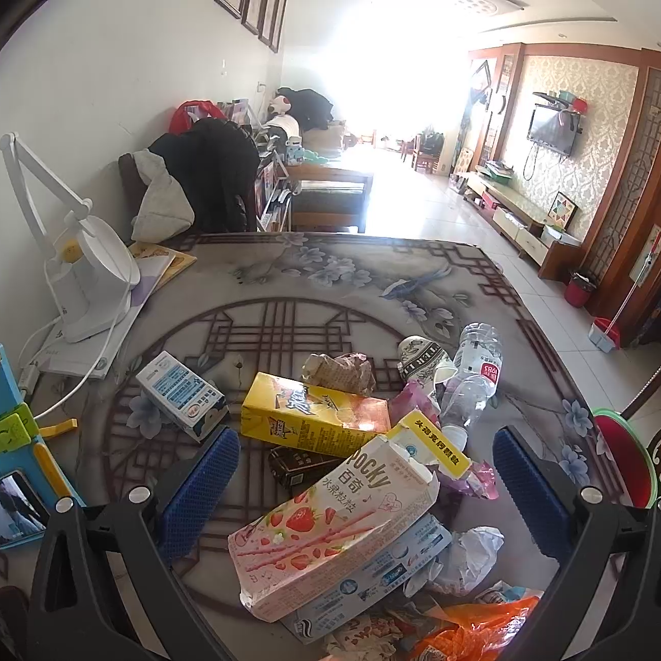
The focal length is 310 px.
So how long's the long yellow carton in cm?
Roughly 12.1 cm at its longest.
